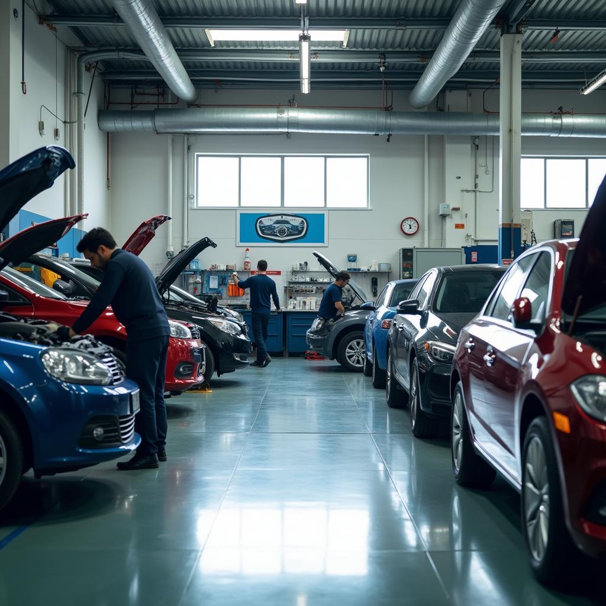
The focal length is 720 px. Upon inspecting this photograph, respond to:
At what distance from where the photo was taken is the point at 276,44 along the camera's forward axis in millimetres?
13969

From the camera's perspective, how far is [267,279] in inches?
491

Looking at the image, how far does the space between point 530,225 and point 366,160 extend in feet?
17.8

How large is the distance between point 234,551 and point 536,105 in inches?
637

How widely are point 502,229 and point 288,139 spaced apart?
7.13m

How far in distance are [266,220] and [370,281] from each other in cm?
286

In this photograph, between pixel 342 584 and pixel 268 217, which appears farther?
pixel 268 217

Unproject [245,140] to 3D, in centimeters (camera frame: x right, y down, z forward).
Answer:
(-137, -386, 1700)

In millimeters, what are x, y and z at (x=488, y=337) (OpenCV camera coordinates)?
(998, 186, 3848)

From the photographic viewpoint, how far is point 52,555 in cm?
324

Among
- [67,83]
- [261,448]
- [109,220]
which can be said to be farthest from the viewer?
[109,220]

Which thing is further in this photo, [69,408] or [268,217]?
[268,217]

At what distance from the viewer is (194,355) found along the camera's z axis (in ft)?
23.0

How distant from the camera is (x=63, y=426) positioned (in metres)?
3.74

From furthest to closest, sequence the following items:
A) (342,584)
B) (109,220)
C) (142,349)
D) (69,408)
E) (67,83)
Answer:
(109,220) → (67,83) → (142,349) → (69,408) → (342,584)

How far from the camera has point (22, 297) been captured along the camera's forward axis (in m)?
6.25

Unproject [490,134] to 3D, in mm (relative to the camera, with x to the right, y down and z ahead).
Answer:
(4180, -3759, 15906)

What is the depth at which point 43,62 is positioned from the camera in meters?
12.5

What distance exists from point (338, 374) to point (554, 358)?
914 centimetres

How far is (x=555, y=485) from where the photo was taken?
258cm

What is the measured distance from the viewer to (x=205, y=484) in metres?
4.59

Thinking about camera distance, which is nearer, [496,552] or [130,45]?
[496,552]

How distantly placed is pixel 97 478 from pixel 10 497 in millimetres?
1069
